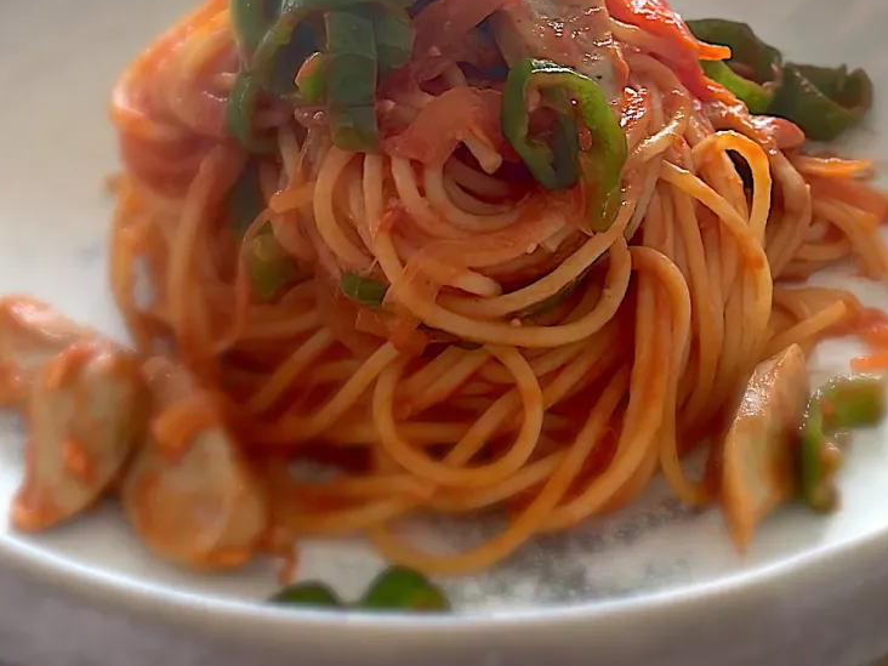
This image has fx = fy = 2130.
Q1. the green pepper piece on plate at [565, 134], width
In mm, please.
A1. 18 mm

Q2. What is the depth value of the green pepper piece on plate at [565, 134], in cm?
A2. 37.7 cm

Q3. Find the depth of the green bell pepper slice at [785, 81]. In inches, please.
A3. 17.2 in

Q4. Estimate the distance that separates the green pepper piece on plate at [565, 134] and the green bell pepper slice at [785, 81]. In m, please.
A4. 0.075 m

